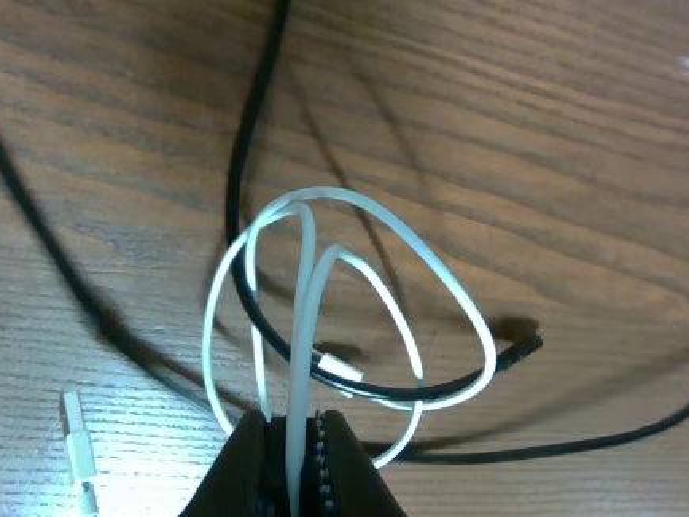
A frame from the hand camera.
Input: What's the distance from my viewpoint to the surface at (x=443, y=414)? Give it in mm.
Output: ~224 mm
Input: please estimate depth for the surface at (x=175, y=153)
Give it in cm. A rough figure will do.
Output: ~17 cm
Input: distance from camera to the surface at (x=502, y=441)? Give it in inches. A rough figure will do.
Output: ~9 in
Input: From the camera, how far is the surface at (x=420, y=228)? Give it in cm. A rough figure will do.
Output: ~21 cm
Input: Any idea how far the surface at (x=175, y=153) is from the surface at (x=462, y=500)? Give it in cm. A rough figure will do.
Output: ~19 cm
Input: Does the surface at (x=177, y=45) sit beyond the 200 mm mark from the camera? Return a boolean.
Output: false
